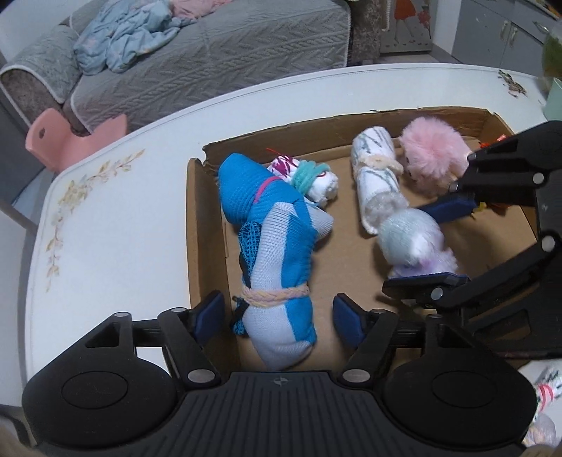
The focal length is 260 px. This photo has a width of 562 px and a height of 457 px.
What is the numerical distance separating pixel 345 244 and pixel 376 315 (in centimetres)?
9.7

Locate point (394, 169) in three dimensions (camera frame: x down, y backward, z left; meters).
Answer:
(-0.053, -0.189, -0.088)

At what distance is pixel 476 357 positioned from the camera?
2.19 inches

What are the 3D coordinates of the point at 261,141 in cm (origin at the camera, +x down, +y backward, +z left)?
(-8.1, -21.3, 1.8)

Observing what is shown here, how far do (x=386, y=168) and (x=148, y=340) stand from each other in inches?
7.56

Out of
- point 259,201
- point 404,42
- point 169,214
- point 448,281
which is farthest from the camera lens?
point 404,42

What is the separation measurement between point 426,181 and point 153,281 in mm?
246

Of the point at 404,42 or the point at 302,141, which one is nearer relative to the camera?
the point at 302,141

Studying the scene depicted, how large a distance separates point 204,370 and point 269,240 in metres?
0.096

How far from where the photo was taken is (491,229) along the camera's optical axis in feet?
0.566

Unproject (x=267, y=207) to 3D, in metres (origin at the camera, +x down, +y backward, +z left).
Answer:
(-0.018, -0.163, 0.010)

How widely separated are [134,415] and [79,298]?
24.1 cm

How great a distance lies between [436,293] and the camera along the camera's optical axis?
11.7 centimetres

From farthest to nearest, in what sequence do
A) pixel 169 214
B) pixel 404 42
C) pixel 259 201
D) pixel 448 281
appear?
pixel 404 42 > pixel 169 214 > pixel 259 201 > pixel 448 281

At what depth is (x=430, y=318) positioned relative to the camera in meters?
0.086

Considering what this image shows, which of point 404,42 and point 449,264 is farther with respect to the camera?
point 404,42

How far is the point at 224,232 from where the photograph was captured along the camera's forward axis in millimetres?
210

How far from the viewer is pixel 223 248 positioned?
0.201 m

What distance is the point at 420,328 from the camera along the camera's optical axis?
8.3 centimetres

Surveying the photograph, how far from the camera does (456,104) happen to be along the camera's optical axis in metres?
0.239

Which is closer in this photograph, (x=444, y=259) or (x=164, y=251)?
(x=444, y=259)

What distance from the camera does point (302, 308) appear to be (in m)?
0.147

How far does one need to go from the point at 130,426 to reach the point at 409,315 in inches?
6.81
